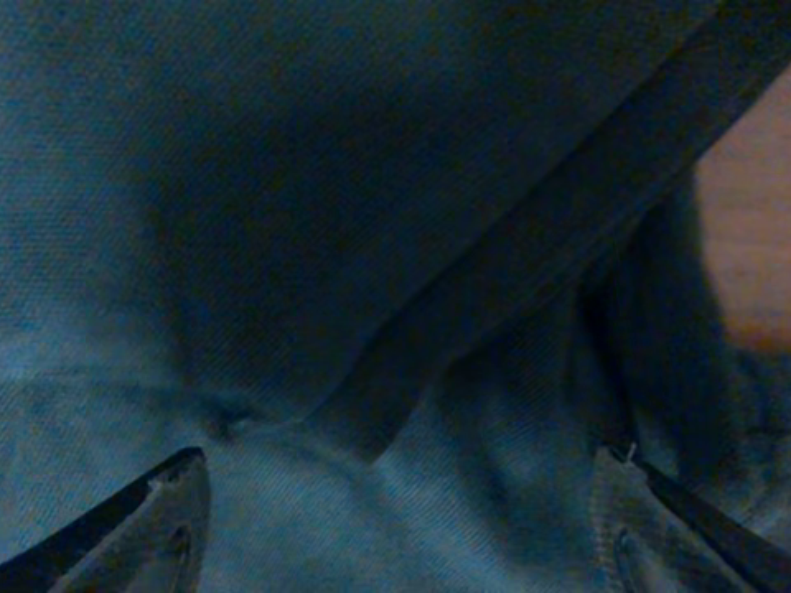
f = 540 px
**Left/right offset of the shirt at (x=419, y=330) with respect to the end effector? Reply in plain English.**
Close to 0.4 cm to the right.

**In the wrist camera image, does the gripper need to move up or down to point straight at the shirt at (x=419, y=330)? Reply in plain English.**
Up, in its own frame.

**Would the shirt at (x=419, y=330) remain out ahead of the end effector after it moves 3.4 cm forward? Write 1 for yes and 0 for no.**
0

